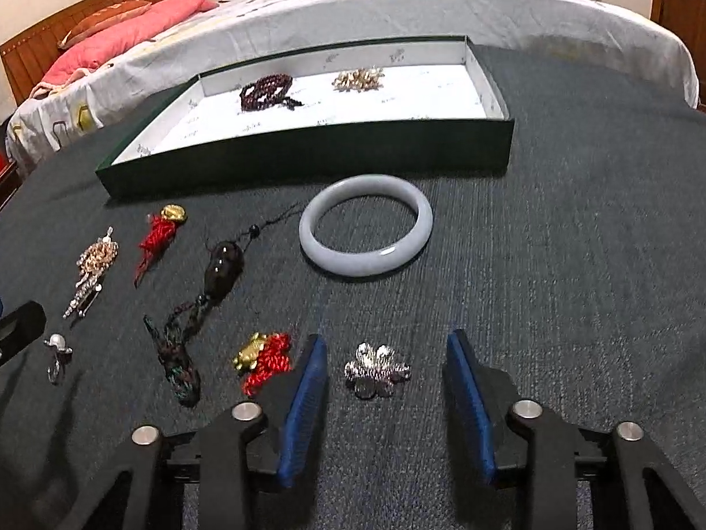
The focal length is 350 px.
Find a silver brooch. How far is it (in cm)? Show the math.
Location: (374, 372)
Endpoints: (353, 390), (394, 352)
Span in pixels = sqrt((394 - 353)^2 + (390 - 352)^2) = 56 px
True span: about 2.1 cm
Depth = focal length * true span / span in pixels = 350 * 2.1 / 56 = 13.1 cm
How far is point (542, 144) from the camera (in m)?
0.224
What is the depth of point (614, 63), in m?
0.420
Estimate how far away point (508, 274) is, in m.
0.154
